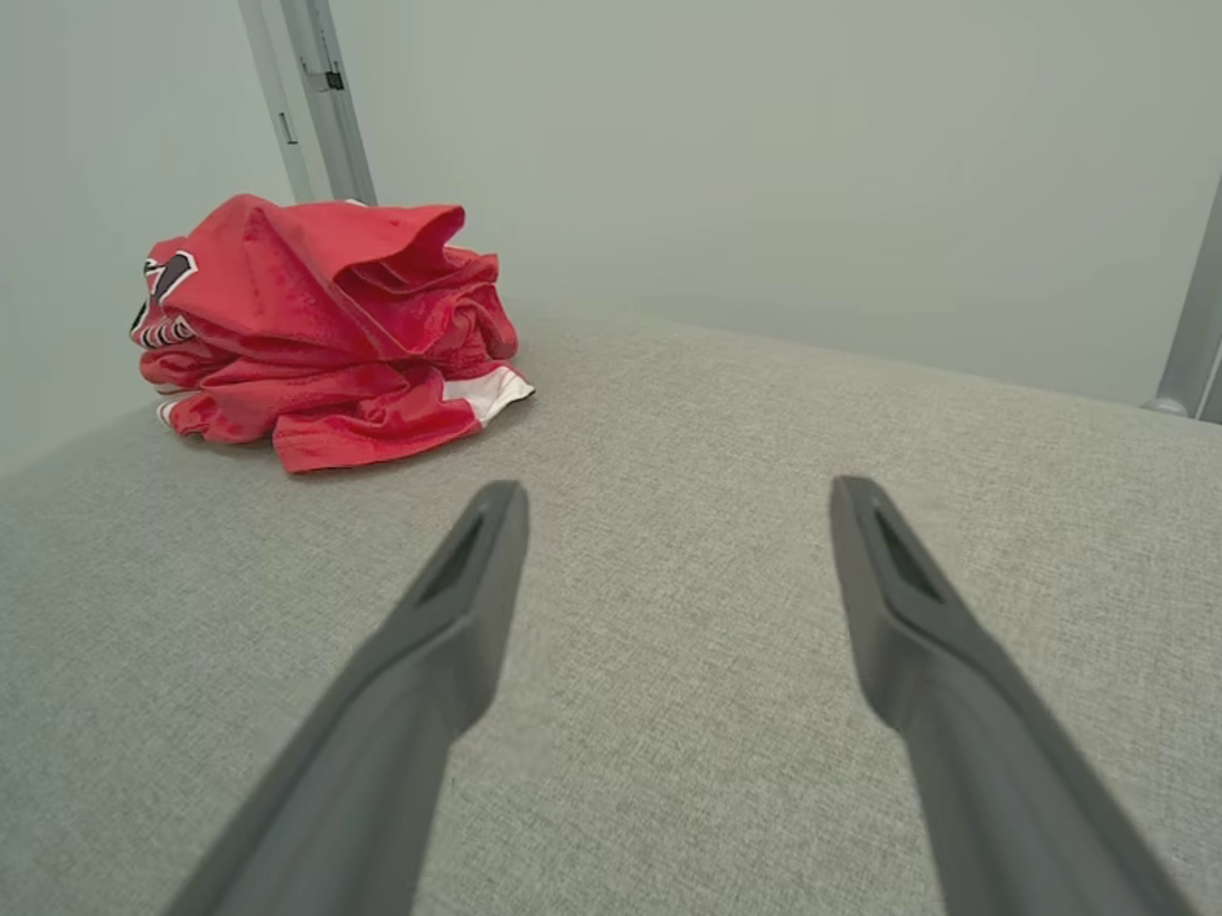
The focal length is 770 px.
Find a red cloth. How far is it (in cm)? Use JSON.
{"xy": [315, 320], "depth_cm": 37.3}
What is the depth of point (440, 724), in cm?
7.8
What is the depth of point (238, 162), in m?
0.845
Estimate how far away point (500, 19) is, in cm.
81.6
